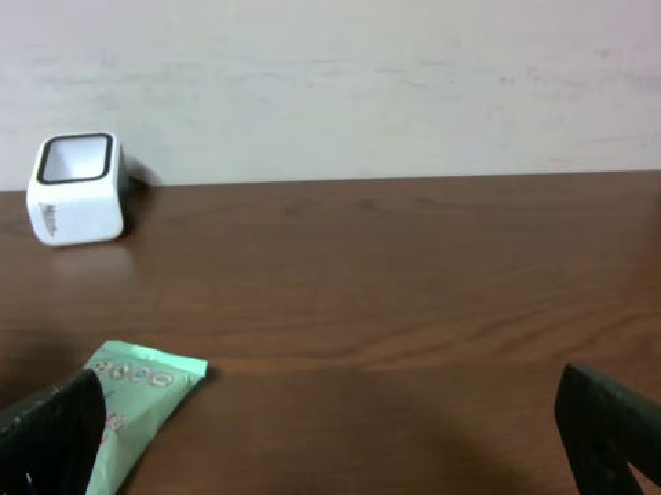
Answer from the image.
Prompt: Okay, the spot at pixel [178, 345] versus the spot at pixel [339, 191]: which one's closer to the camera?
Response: spot at pixel [178, 345]

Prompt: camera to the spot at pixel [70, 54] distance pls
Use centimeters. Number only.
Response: 52.0

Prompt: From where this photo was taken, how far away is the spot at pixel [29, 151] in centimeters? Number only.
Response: 57.4

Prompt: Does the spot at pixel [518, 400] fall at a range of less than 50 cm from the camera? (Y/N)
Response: Y.

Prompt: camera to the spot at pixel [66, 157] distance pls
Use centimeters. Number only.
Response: 48.2

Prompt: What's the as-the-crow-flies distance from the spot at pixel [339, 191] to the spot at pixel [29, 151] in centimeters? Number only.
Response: 40.8

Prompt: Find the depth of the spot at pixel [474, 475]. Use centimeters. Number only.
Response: 25.4

